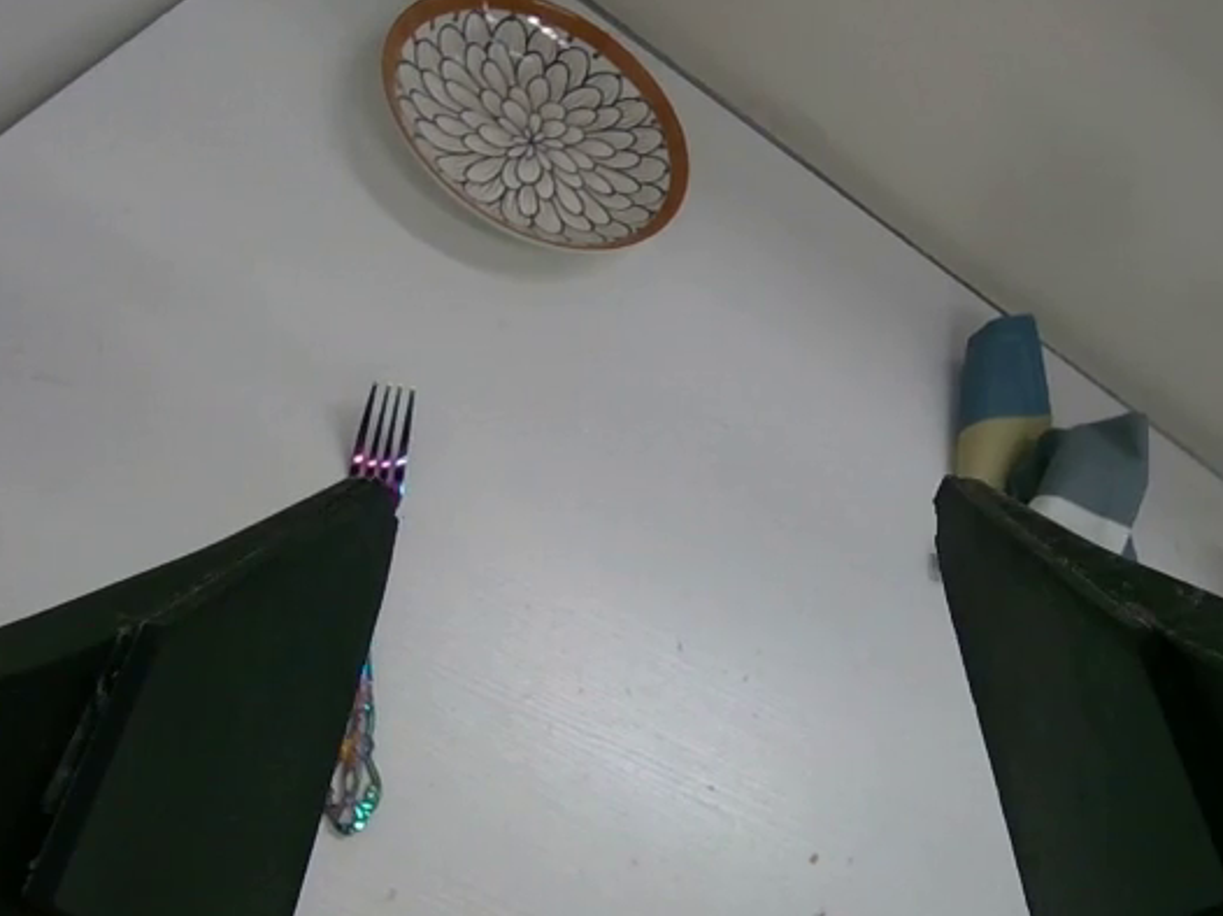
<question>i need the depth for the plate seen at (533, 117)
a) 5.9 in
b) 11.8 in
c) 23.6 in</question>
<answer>c</answer>
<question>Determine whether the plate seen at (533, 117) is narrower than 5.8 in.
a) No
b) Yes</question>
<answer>a</answer>
